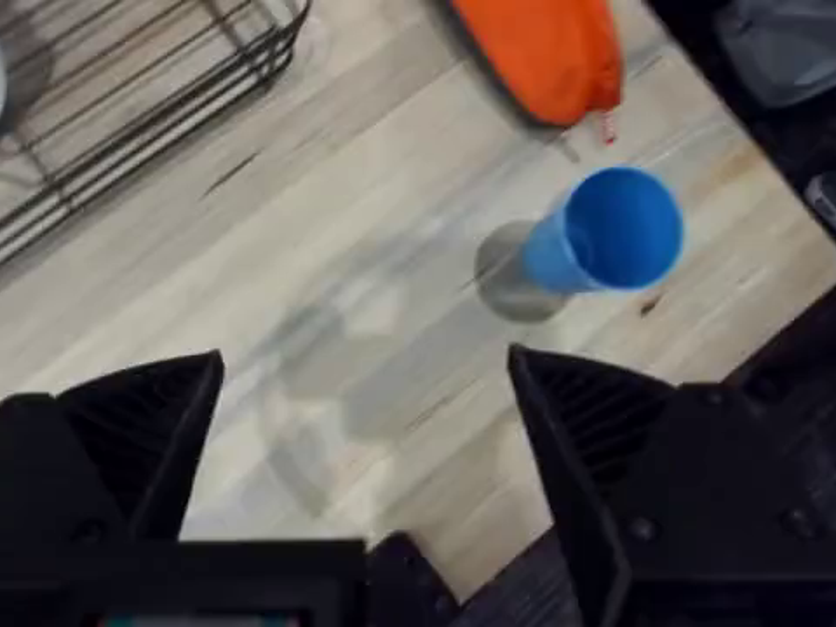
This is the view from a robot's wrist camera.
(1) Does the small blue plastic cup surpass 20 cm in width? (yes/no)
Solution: No
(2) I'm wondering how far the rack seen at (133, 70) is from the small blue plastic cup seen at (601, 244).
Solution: About 36.7 cm apart.
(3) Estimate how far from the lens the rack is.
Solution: Estimated at 47.3 cm.
